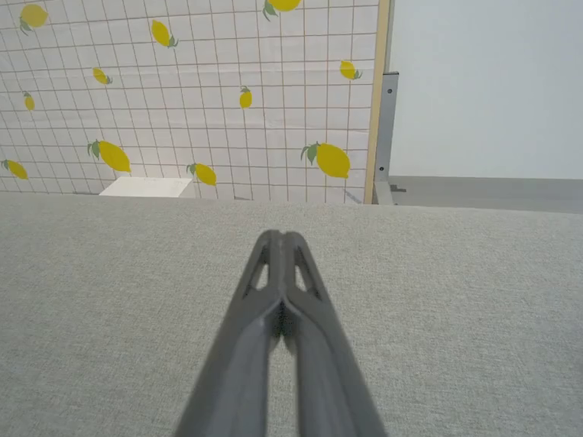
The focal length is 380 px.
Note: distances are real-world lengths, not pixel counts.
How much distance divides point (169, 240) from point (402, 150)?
0.878m

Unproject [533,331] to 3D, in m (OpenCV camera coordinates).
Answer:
(0.165, 0.077, 0.267)

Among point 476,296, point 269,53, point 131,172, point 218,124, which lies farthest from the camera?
point 131,172

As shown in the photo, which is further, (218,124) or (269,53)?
(218,124)

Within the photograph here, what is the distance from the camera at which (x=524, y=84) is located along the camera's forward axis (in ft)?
3.188

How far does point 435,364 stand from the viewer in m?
0.246

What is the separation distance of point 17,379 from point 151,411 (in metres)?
0.100

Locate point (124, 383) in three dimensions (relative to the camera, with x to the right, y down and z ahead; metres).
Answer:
(-0.106, 0.105, 0.237)

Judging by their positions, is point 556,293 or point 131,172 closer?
point 556,293

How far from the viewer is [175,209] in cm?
43.8

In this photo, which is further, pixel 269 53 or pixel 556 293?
pixel 269 53

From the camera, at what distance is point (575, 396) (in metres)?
0.225

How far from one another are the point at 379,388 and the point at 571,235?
0.276m

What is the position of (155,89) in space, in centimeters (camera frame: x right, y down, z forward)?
(-33.0, -31.5, 89.3)

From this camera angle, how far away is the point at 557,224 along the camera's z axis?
15.58 inches

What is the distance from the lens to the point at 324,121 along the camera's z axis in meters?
0.888

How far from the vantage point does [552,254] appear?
34.9cm

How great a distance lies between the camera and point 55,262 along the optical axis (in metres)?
0.345

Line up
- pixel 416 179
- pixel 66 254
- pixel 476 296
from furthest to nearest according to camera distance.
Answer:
pixel 416 179, pixel 66 254, pixel 476 296

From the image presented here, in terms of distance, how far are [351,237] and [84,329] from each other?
24.5 cm

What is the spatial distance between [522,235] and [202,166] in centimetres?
78.2

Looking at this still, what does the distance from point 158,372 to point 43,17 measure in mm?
956

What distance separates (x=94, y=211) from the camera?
0.441 metres
